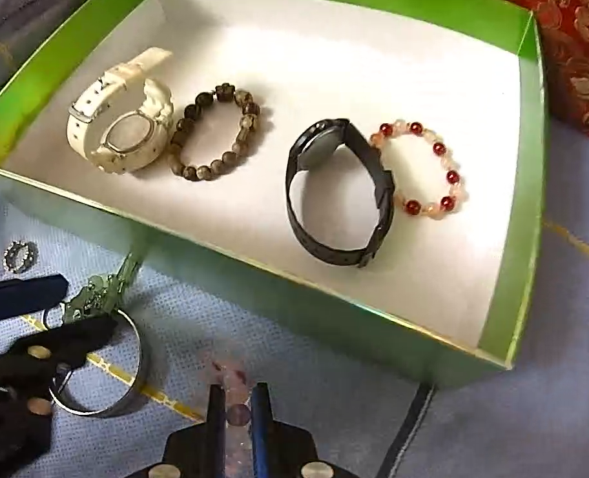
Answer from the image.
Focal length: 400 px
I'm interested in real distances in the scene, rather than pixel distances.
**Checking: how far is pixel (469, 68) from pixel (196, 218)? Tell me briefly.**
The straight-line distance between pixel (469, 68) and pixel (196, 218) is 7.8 in.

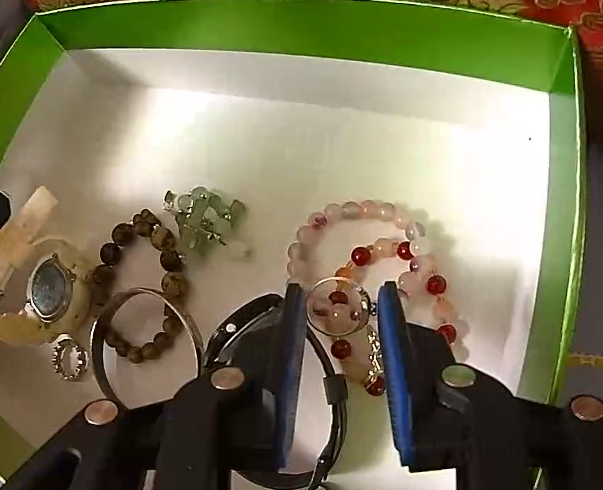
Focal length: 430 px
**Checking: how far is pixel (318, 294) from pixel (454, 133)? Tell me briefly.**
The straight-line distance between pixel (318, 294) and pixel (454, 133) is 3.6 in.

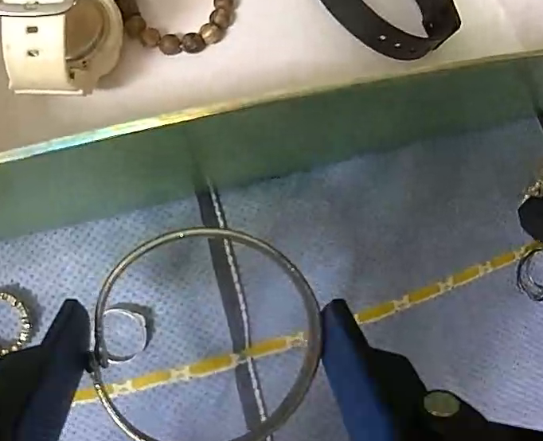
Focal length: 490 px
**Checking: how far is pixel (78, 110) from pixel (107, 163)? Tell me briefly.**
The straight-line distance between pixel (78, 110) and pixel (107, 163) is 2.7 in.

